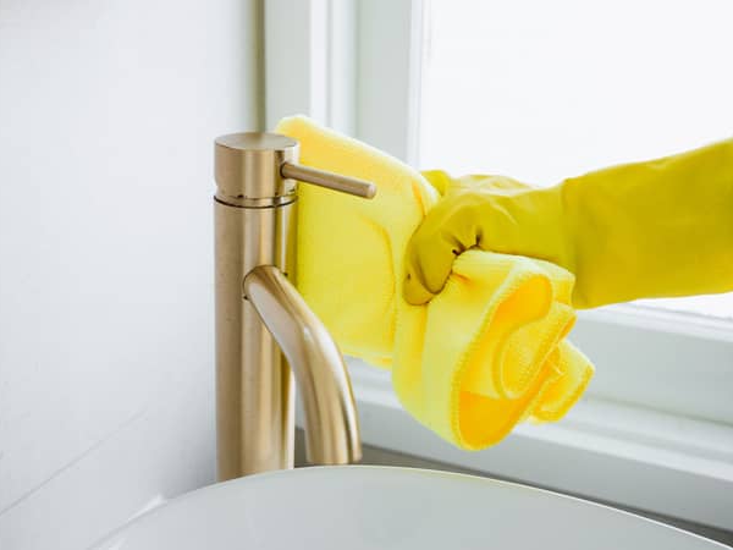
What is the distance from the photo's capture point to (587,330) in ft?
2.99

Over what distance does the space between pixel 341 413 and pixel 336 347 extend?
4 cm

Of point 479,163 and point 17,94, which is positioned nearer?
point 17,94

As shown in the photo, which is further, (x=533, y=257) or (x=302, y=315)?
(x=533, y=257)

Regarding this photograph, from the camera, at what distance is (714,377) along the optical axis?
2.86ft

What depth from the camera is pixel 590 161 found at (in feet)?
2.91

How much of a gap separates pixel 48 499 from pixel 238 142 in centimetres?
32

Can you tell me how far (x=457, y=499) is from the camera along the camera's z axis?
0.54 metres

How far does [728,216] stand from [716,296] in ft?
1.25

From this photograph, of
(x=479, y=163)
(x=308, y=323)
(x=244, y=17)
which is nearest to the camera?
(x=308, y=323)

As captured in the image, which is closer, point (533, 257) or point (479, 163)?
point (533, 257)

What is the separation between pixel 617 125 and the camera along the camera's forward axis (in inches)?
34.2

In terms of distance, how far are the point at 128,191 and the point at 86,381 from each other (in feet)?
0.48

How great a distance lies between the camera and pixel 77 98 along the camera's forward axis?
0.57 m

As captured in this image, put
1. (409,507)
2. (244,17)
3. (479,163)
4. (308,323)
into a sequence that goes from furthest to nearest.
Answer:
(479,163), (244,17), (409,507), (308,323)

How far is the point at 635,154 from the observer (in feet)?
2.86

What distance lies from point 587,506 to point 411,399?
130mm

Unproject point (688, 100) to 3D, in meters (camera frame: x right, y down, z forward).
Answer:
(0.32, -0.17, 0.84)

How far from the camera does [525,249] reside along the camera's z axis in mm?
536

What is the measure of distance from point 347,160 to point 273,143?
70 mm

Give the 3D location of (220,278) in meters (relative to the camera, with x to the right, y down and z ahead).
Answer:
(-0.09, 0.00, 0.50)

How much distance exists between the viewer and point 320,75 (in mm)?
833

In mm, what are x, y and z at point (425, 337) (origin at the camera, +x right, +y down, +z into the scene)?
(36, 38, 510)
